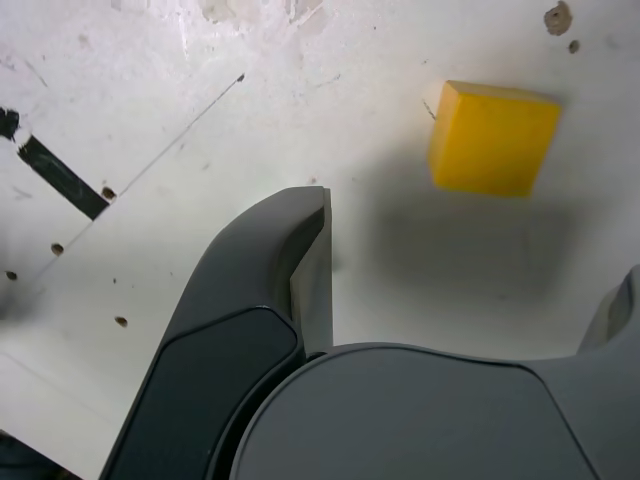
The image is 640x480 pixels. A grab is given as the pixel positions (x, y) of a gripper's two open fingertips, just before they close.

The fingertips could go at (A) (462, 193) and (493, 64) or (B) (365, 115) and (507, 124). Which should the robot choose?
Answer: A

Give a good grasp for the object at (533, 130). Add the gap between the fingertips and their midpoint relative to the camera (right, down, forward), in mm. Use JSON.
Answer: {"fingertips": [[412, 128], [554, 140]], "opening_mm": 67, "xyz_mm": [80, -51, 186]}

